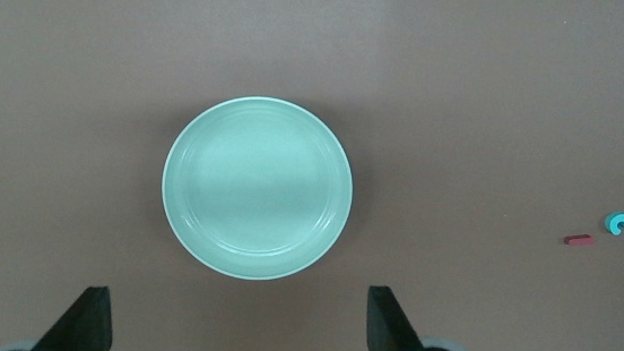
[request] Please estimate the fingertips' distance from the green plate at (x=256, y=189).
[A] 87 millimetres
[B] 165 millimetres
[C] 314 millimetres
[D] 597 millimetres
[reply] C
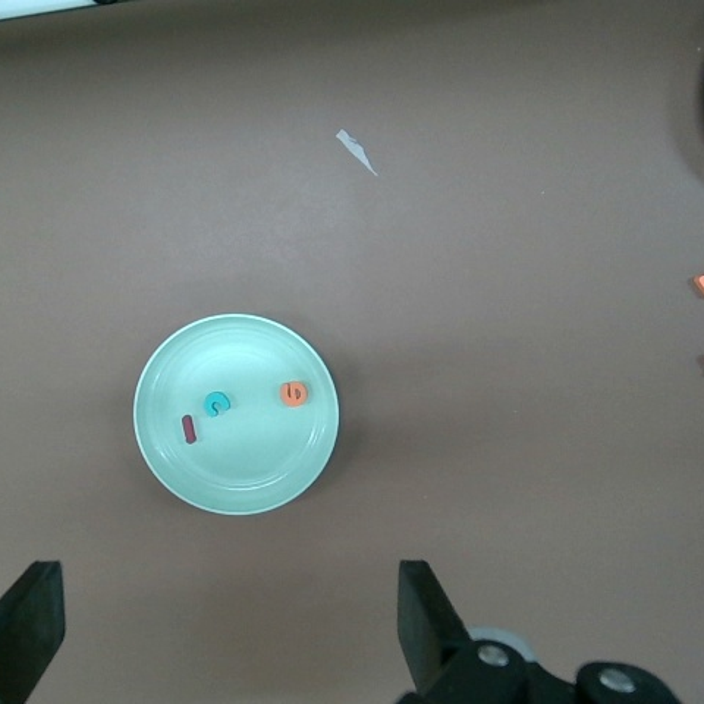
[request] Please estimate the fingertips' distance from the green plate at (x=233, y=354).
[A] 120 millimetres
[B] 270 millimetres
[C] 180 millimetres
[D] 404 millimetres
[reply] D
